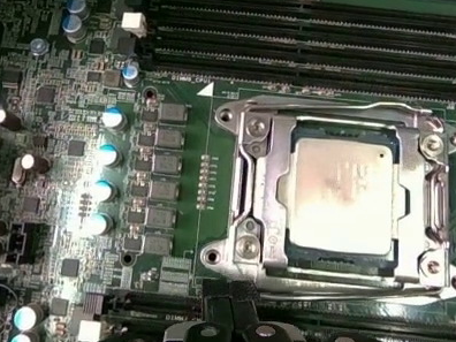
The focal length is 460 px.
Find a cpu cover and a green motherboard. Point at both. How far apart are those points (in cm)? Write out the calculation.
Cpu cover: at (255, 174), depth ≈ 17.6 cm
Green motherboard: at (179, 221), depth ≈ 17.7 cm
Offset in the image plane ≈ 3.5 cm
Depth offset = 17.7 − 17.6 = 0.1 cm
Straight-line distance = √(offset in the image plane² + depth offset²) = √(3.5² + 0.1²) = 3.5 cm
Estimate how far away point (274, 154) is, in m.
0.176
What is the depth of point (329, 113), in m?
0.185
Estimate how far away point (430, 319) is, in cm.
16.8
